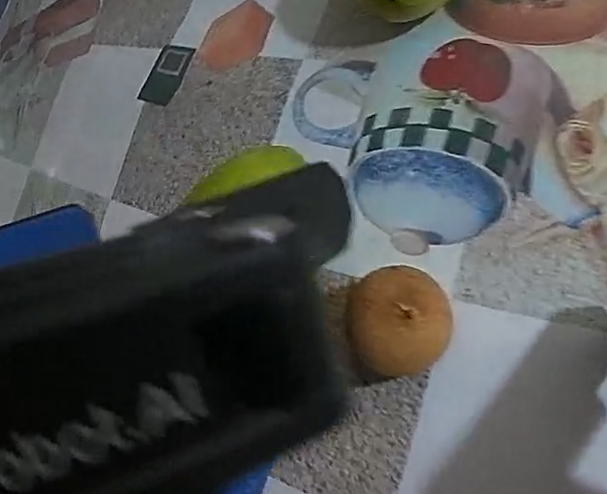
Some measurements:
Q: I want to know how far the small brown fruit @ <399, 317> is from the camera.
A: 123 mm
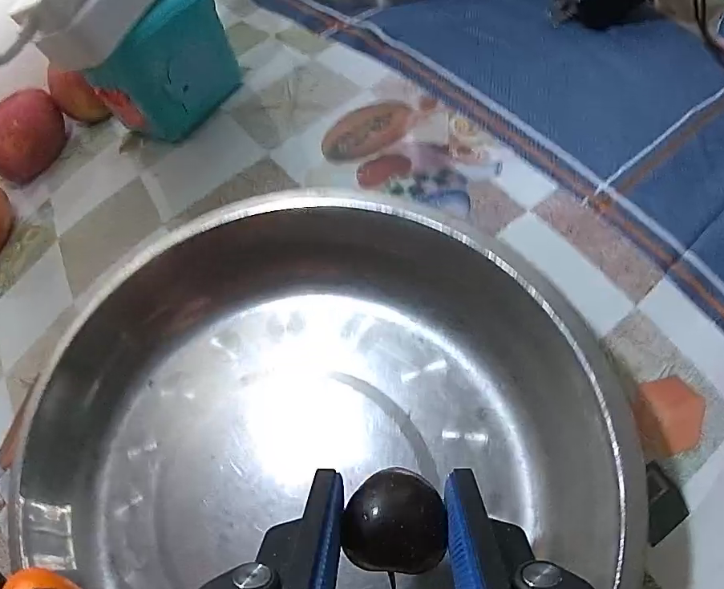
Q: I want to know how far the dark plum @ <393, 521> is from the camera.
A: 102 mm
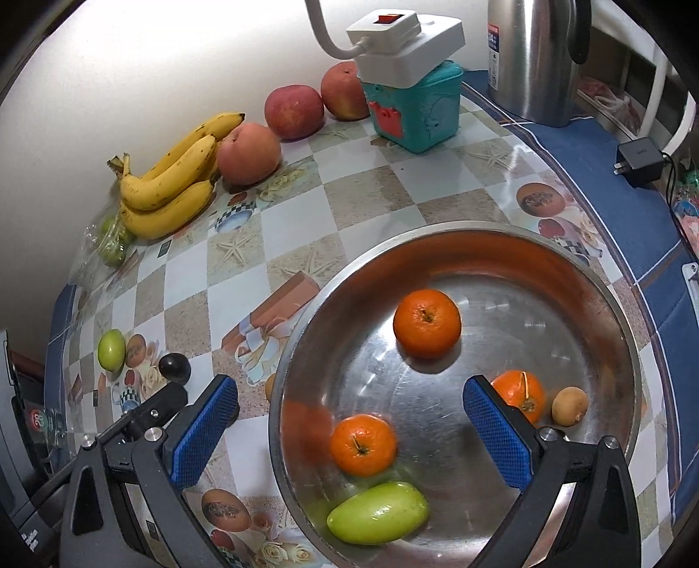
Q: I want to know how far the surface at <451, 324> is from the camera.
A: 138 mm
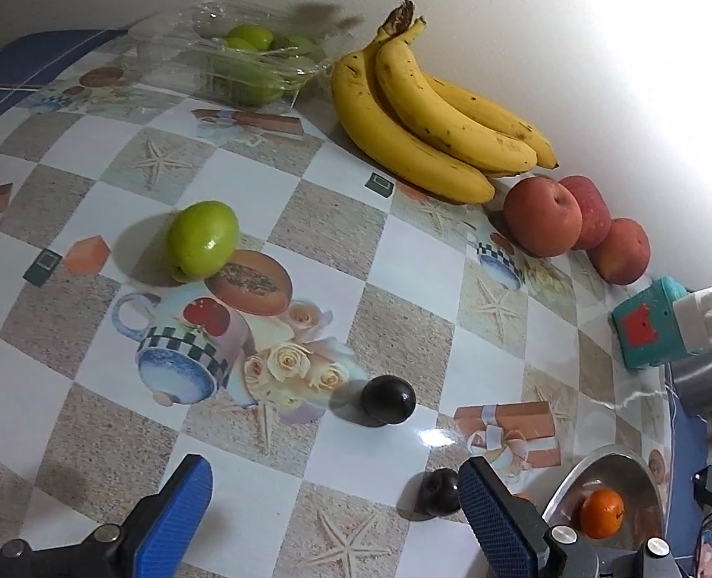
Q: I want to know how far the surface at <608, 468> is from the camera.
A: 213 mm
